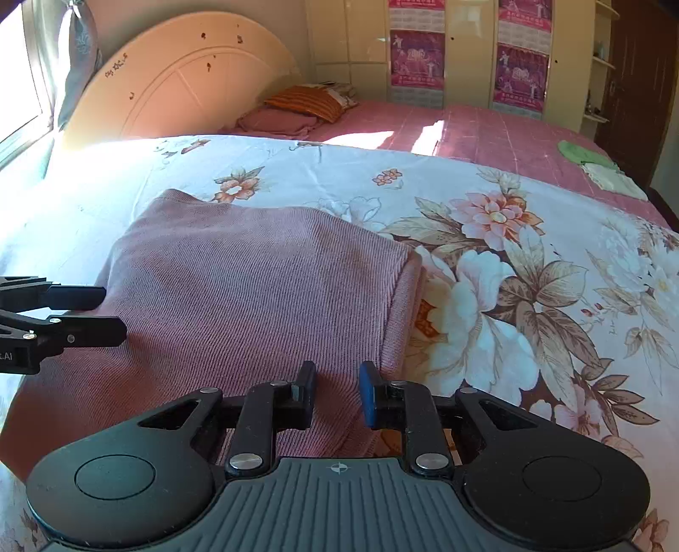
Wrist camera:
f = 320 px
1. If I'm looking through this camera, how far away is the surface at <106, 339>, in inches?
5.2 inches
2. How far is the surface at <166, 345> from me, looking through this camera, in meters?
0.134 meters
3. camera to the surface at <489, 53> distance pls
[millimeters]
1506 millimeters
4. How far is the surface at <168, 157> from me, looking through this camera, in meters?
0.423 meters
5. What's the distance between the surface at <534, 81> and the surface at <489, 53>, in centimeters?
37.0 centimeters
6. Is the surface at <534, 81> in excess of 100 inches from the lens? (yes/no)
no
